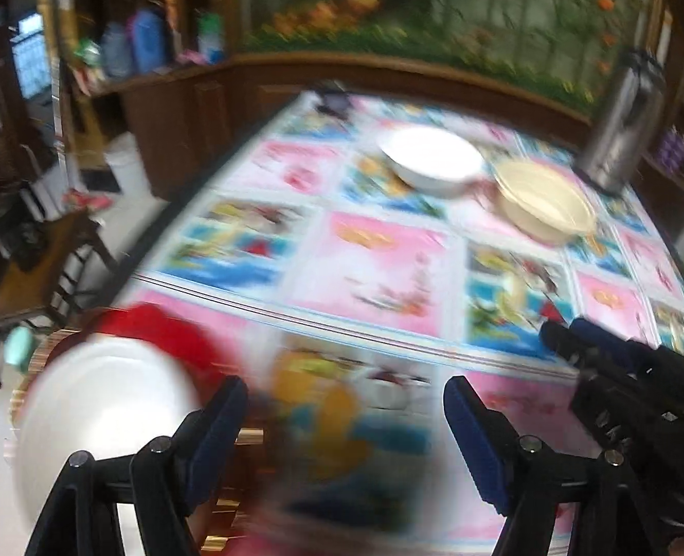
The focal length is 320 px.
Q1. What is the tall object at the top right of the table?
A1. A metal thermos or flask

Q2. Which is farther out, the white plate at pixel (102, 410) or the surface at (508, 378)?
A2. The surface at (508, 378).

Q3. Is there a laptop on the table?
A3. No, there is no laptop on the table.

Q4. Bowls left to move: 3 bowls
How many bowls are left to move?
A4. 3 bowls

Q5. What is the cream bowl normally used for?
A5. Holding food

